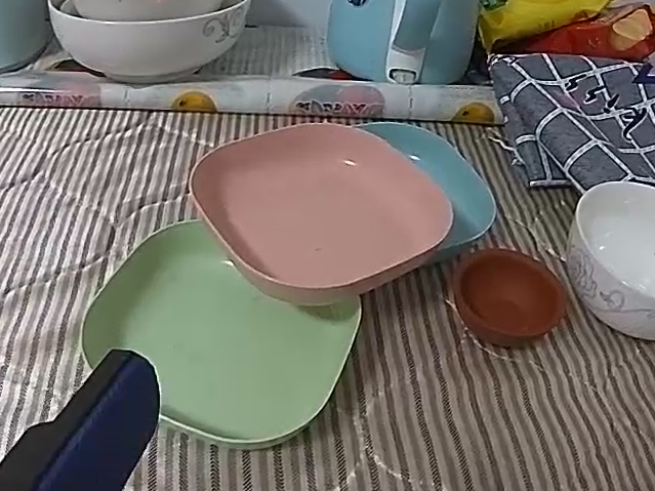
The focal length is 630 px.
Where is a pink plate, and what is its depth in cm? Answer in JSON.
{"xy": [322, 218], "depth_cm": 39.1}
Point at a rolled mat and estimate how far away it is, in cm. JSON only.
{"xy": [189, 95], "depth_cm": 50.1}
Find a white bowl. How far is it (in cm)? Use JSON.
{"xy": [652, 259], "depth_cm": 43.4}
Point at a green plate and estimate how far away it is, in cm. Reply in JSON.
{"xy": [224, 346], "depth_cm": 33.6}
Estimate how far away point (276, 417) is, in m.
0.306
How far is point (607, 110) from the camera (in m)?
0.555
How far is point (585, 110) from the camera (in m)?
0.546
